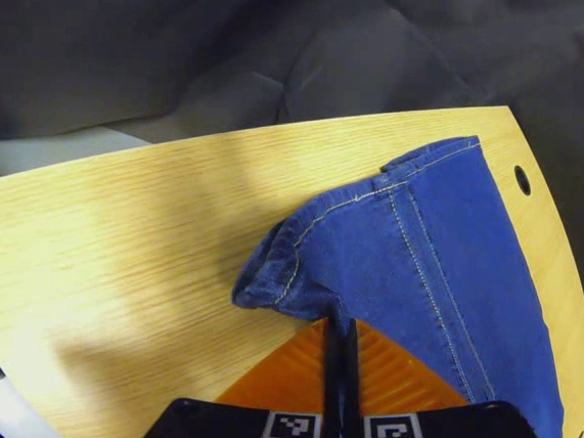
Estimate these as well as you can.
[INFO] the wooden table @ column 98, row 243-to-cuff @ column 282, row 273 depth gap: 40 millimeters
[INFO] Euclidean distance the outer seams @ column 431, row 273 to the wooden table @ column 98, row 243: 267 millimeters
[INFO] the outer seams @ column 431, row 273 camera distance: 280 millimeters
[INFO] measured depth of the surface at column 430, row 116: 371 millimeters
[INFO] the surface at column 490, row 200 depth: 375 millimeters
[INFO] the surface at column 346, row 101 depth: 766 millimeters
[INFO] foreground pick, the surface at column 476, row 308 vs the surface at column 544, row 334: The surface at column 476, row 308
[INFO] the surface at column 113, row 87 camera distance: 707 millimeters
